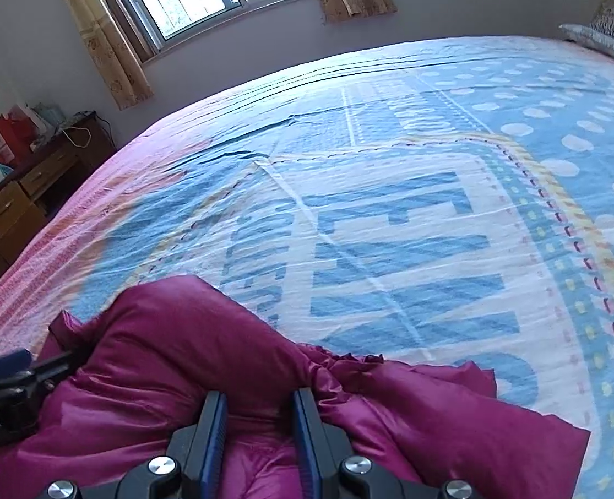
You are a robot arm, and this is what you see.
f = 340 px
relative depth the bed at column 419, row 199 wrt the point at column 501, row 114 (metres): -0.076
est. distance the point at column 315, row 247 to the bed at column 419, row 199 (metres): 0.072
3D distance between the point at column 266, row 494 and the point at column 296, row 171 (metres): 0.242
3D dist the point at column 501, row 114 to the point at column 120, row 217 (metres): 0.423
